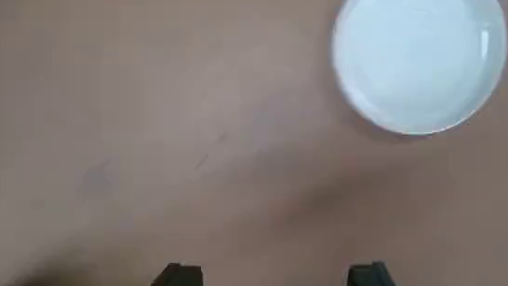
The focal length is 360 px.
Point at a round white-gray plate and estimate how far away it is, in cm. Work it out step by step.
Pixel: (419, 43)
Edges: (331, 46), (507, 46)
Size in pixels = 507 - 331 = 176 px
True size ≈ 19.1 cm
Distance = focal length · true size / size in pixels = 360 · 19.1 / 176 = 39.1 cm
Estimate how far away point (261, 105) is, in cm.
40.6
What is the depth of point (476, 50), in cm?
39.7
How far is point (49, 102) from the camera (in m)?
0.402
